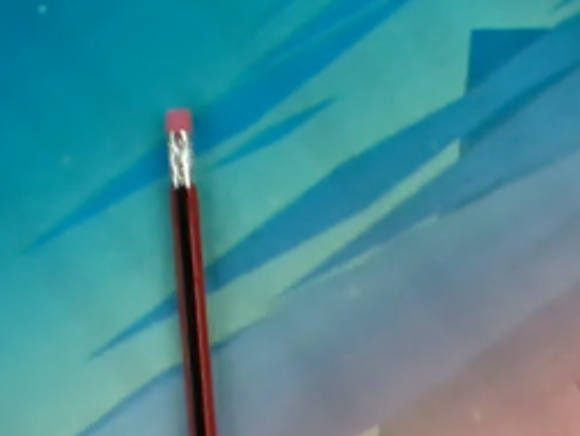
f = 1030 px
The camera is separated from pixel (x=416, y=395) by 28 centimeters.
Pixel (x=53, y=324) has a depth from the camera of 28 centimeters.
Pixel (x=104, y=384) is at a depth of 28 centimeters.
